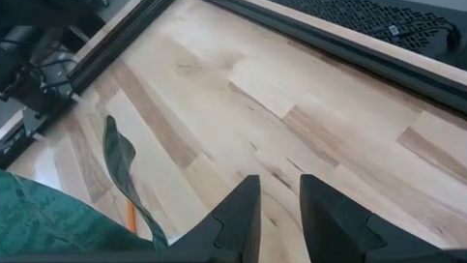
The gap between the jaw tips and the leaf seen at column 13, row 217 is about 157 millimeters.
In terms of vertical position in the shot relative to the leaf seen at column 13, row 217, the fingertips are further up.
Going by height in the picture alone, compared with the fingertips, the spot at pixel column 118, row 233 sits lower.
